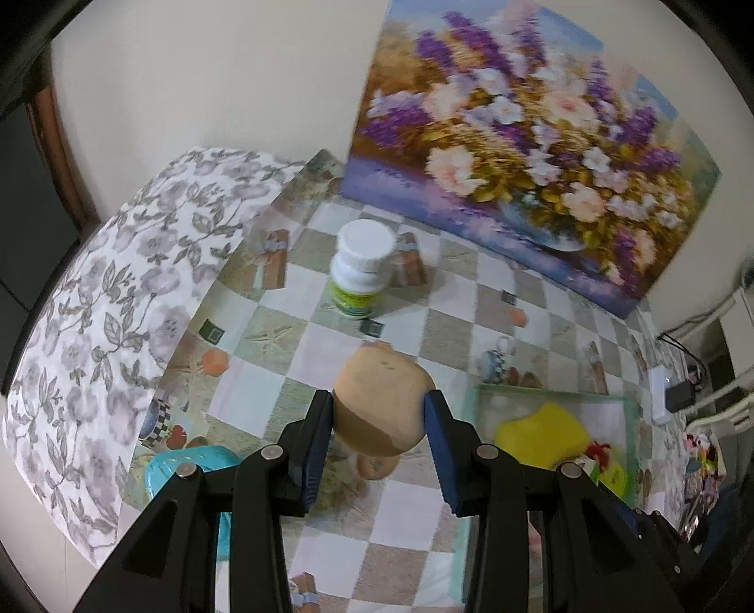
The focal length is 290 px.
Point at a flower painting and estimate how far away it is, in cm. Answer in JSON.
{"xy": [501, 126], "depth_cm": 28.7}
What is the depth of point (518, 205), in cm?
35.9
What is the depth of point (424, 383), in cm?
12.0
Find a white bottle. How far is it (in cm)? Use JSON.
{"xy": [359, 264], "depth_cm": 23.8}
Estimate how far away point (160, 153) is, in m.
0.486
